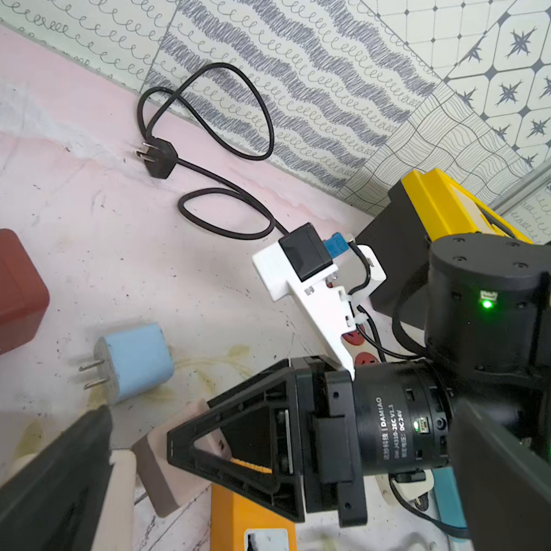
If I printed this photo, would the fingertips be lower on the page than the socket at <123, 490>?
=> no
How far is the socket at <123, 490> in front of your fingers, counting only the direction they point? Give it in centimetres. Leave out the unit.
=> 4.1
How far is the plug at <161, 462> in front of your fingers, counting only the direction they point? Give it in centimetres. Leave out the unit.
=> 7.2
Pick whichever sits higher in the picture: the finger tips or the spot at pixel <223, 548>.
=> the finger tips
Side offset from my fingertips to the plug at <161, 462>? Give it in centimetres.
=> left: 7.5
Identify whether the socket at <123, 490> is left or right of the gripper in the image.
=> left
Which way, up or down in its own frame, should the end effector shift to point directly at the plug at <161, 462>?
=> down
